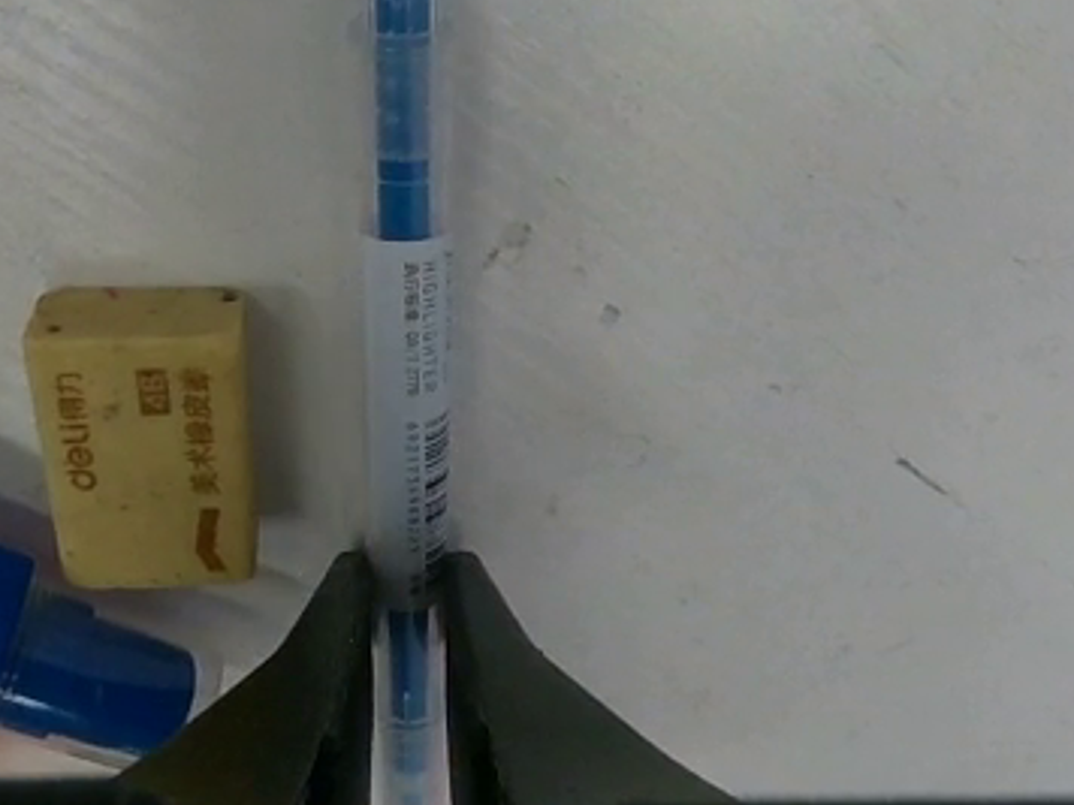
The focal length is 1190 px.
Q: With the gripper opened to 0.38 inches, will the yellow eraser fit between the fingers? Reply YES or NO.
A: NO
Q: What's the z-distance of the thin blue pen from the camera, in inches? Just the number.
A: 4.7
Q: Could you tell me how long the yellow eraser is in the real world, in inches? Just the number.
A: 1.3
